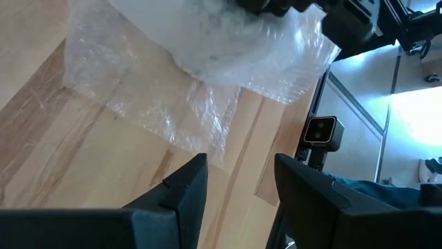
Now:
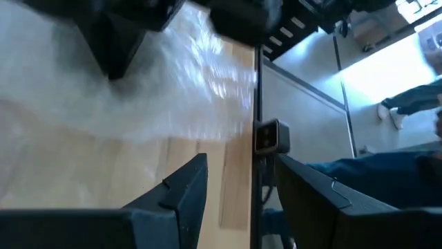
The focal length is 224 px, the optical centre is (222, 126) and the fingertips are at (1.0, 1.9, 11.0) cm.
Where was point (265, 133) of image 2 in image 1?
[319, 126]
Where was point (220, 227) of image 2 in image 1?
[255, 195]
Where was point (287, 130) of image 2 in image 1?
[342, 129]
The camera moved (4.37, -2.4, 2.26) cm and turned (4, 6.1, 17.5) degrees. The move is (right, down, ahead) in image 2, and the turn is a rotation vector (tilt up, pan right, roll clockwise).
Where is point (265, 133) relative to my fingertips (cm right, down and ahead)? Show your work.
In image 1: (319, 126)
Lens distortion: small
Corrected for the turn = (319, 126) rotated by (-4, -6.1, -17.5) degrees = (290, 117)
Parallax in x = 290 - 265 = 25 px
Pixels from centre = 290 - 222 = 68 px
Depth = (focal length * move right - pixels from centre * move ahead) / parallax = (224 * 4.37 - 68 * 2.26) / 25 = (978.88 - 153.68) / 25 = 825.2 / 25 = 33.0 cm
Right of the camera = (x - centre x) * depth / focal length = (265 - 222) * 33.0 / 224 = 6.3 cm
Down from the camera = (y - centre y) * depth / focal length = (133 - 126) * 33.0 / 224 = 1.0 cm
From the fingertips = (right, down, depth) - fingertips = (6.3, 1.0, 33.0) - (1.0, 1.9, 11.0) = (5.3, -0.9, 22.0) cm
Would the fingertips close on that exact spot? no
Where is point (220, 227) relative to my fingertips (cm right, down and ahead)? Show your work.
In image 1: (255, 195)
Lens distortion: small
Corrected for the turn = (255, 195) rotated by (-4, -6.1, -17.5) degrees = (253, 201)
Parallax in x = 253 - 220 = 33 px
Pixels from centre = 253 - 222 = 31 px
Depth = (focal length * move right - pixels from centre * move ahead) / parallax = (224 * 4.37 - 31 * 2.26) / 33 = (978.88 - 70.06) / 33 = 908.82 / 33 = 27.5 cm
Right of the camera = (x - centre x) * depth / focal length = (220 - 222) * 27.5 / 224 = -0.2 cm
Down from the camera = (y - centre y) * depth / focal length = (227 - 126) * 27.5 / 224 = 12.4 cm
From the fingertips = (right, down, depth) - fingertips = (-0.2, 12.4, 27.5) - (1.0, 1.9, 11.0) = (-1.2, 10.5, 16.5) cm
Would the fingertips close on that exact spot? no
